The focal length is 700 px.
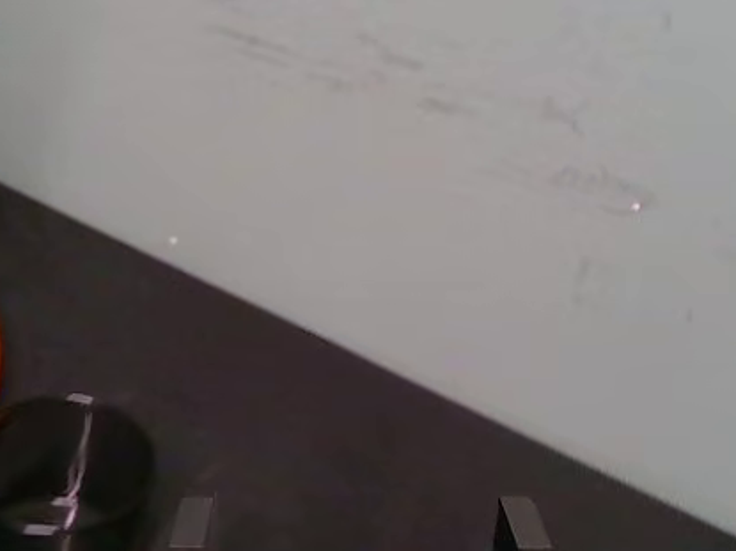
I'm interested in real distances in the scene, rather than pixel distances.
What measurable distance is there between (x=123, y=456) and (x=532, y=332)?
251 mm

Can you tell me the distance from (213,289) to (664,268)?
28.1cm

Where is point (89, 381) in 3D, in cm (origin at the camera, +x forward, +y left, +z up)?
(35.7, 14.6, -5.6)

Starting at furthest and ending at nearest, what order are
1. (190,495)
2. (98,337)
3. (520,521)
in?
(98,337) → (190,495) → (520,521)

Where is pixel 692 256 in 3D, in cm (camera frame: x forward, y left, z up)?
(37.9, -17.2, 1.0)

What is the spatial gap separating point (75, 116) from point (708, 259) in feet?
1.331

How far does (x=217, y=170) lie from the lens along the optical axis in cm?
45.3

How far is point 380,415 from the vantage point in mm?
411

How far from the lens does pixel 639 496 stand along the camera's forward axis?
1.371 ft

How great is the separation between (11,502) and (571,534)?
276 mm

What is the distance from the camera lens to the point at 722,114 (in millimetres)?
352

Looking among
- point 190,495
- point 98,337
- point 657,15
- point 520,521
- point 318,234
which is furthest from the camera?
point 318,234

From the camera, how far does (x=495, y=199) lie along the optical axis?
1.320 feet

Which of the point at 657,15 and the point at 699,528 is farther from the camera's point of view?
the point at 699,528

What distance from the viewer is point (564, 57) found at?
0.365 m

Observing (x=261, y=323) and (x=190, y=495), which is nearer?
(x=190, y=495)

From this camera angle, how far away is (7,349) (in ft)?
1.172

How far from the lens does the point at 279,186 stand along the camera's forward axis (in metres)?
0.443

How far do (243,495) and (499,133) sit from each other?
0.763 ft

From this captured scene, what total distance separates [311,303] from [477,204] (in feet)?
0.428

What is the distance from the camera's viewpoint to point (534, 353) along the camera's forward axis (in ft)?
1.400

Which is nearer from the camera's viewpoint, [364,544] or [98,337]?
[364,544]

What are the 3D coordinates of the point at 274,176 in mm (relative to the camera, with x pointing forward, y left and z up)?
(442, 60, 62)
